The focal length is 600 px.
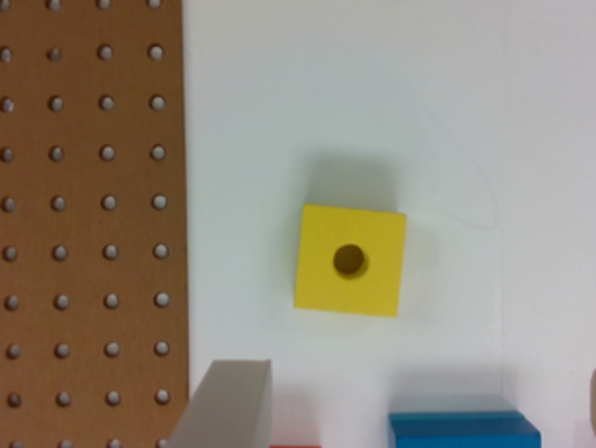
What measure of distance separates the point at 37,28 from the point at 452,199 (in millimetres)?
225

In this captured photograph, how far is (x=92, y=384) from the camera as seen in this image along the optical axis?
305 mm

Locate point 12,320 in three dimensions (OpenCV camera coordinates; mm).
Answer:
(-144, 49, 305)

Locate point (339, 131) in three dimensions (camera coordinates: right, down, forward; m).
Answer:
(0.021, -0.047, 0.303)

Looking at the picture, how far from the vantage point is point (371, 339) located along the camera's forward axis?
302 mm

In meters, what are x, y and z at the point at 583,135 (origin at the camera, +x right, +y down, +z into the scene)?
(0.143, -0.044, 0.302)

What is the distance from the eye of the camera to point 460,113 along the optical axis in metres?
0.30

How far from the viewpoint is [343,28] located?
0.30 metres

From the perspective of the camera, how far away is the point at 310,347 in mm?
303

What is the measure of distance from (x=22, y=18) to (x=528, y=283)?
28.7 centimetres

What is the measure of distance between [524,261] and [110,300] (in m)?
0.21

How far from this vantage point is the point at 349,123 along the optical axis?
30.3 cm

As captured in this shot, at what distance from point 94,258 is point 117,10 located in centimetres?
12.5

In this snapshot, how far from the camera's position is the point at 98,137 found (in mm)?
303

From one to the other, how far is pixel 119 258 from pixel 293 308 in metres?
0.09

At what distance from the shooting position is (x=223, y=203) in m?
0.30

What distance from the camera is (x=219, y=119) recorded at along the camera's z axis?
0.30 meters

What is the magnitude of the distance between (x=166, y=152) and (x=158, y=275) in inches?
2.44
